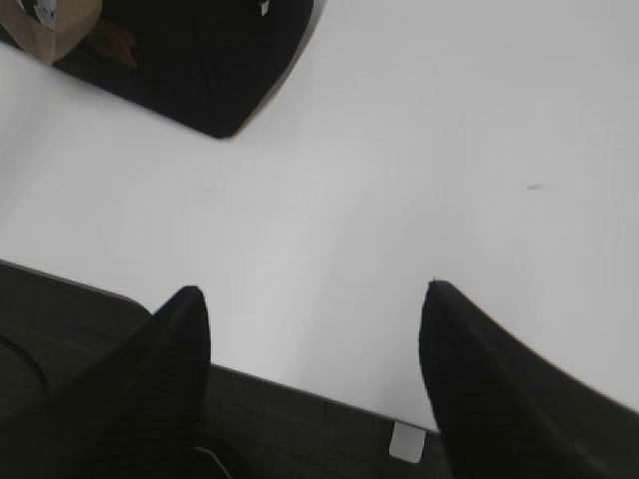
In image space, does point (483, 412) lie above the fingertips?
no

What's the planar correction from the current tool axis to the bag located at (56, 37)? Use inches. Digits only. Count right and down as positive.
[-6.2, -2.0]

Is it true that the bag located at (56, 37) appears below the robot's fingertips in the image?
no

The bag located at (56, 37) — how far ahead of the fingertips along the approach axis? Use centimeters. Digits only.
22.9

